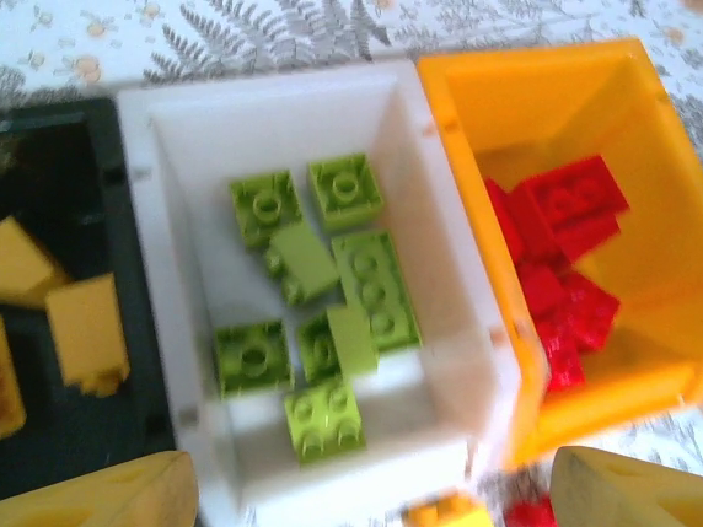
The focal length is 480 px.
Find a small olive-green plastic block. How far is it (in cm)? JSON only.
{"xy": [323, 414], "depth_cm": 21.3}
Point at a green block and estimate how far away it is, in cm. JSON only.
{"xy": [344, 187], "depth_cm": 24.4}
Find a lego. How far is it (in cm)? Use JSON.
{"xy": [252, 353], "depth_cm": 21.4}
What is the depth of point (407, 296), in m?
0.242
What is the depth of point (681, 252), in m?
0.229
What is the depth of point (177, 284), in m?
0.162
